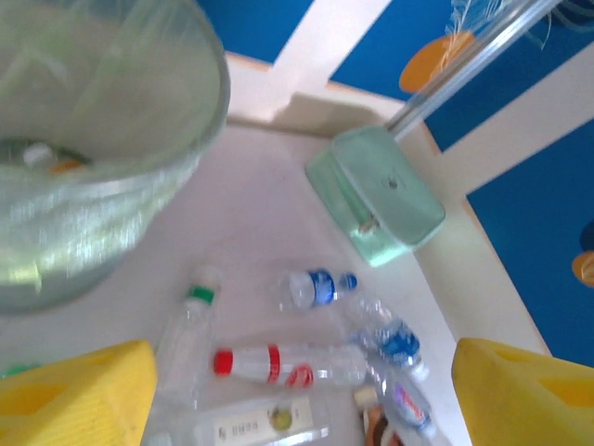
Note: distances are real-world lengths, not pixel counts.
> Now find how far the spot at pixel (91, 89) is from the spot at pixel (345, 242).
0.475 meters
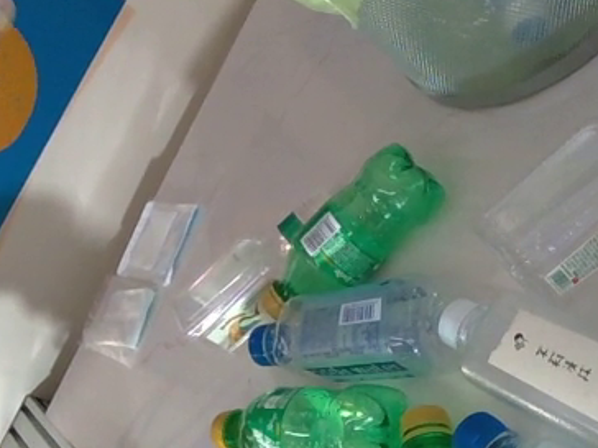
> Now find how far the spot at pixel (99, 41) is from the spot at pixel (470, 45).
0.526 meters
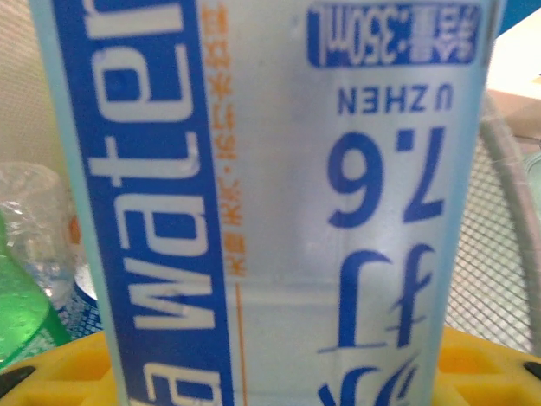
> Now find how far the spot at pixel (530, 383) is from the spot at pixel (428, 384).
0.019 meters
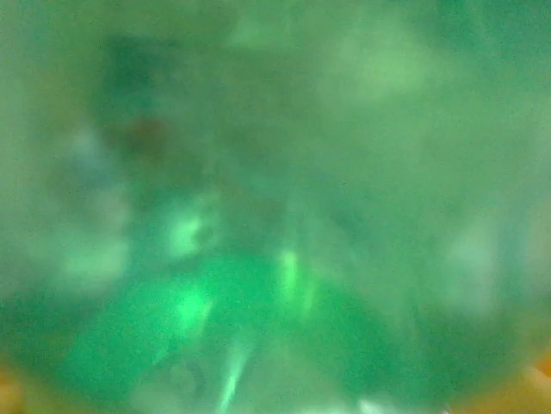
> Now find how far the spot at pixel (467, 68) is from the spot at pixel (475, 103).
0.017 meters
